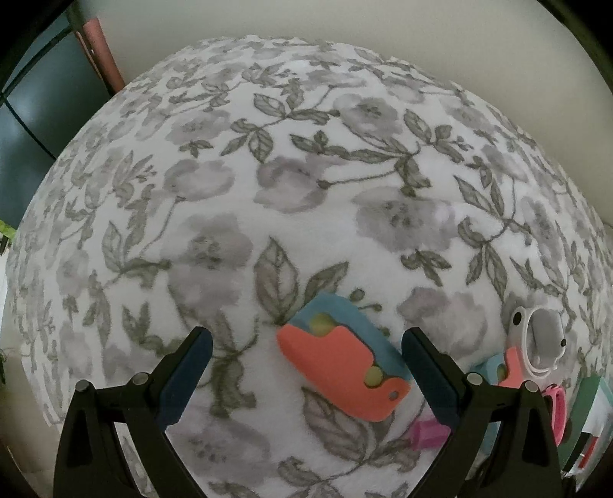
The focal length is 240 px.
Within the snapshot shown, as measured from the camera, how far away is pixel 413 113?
0.598ft

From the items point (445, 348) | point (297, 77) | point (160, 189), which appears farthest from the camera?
point (297, 77)

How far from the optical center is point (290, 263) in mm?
137

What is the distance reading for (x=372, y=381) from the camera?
0.322 ft

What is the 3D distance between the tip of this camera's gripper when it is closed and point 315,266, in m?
0.034

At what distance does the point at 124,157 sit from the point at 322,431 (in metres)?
0.308

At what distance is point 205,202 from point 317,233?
84mm

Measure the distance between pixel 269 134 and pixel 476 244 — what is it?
0.603 feet

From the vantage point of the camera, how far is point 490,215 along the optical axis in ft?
0.468

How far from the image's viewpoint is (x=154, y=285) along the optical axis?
136mm

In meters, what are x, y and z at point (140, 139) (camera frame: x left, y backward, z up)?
(0.188, -0.192, 0.141)

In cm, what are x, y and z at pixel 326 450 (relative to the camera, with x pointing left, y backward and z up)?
(-1.2, -10.2, -10.6)

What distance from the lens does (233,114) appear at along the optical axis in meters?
0.189

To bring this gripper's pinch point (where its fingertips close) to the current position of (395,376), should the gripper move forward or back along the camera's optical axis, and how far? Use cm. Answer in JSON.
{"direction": "back", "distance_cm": 3.2}

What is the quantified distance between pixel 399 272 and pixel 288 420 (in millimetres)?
107

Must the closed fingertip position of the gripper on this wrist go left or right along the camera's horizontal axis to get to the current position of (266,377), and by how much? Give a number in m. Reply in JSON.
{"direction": "left", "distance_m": 0.021}

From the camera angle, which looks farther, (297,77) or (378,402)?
(297,77)

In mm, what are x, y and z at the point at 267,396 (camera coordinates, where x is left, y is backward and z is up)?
(21, -114, -73)

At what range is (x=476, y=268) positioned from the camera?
0.430 ft

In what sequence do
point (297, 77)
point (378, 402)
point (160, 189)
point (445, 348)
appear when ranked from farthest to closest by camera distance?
1. point (297, 77)
2. point (160, 189)
3. point (445, 348)
4. point (378, 402)

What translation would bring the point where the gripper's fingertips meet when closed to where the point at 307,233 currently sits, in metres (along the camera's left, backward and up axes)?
(-0.001, -0.012, 0.053)

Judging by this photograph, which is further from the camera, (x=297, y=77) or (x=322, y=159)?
(x=297, y=77)

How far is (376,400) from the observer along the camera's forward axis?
0.310 ft

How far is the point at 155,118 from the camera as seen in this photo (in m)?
0.204

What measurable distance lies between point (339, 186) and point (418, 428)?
162 mm

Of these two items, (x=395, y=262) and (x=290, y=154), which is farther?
(x=290, y=154)

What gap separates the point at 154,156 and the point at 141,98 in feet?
0.663
